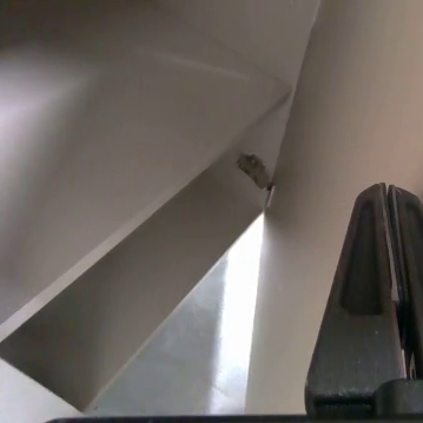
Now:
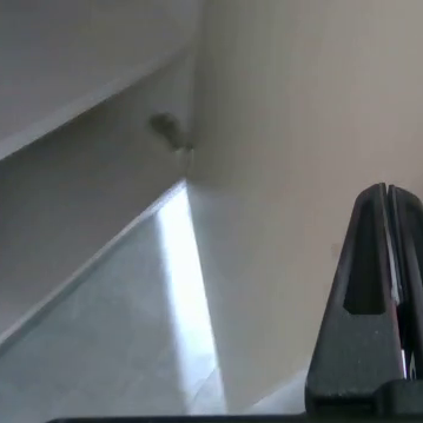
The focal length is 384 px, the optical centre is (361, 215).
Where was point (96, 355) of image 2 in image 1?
[179, 381]
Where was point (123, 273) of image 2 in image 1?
[199, 302]
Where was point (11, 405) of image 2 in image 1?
out of view
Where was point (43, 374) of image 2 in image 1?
[135, 400]
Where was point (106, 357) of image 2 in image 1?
[189, 383]
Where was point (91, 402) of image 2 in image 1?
out of view
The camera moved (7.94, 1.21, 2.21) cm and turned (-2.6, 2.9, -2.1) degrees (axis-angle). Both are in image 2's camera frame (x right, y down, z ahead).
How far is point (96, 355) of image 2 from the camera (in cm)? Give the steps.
Same point in image 1: (179, 381)
Lens distortion: too large to triangulate
Estimated depth ≈ 58.3 cm
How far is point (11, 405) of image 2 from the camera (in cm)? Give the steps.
Same point in image 1: out of view, so can't triangulate
Estimated depth ≈ 51.2 cm
